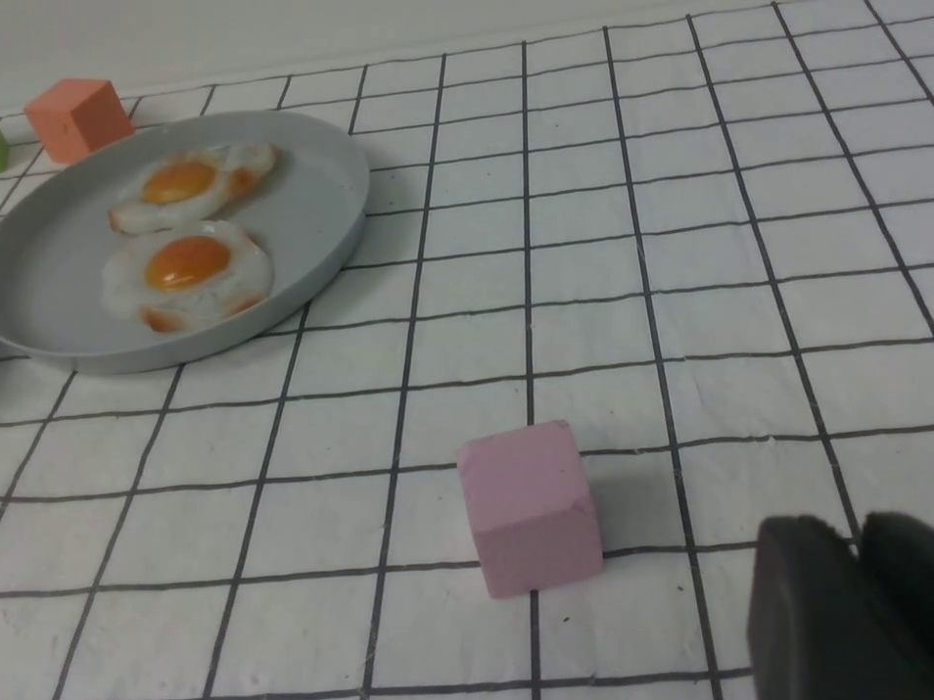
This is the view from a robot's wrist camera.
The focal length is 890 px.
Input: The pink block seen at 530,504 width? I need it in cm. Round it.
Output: 3
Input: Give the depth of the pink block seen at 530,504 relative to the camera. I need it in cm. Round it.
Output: 24
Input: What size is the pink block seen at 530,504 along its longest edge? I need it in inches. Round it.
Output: 2
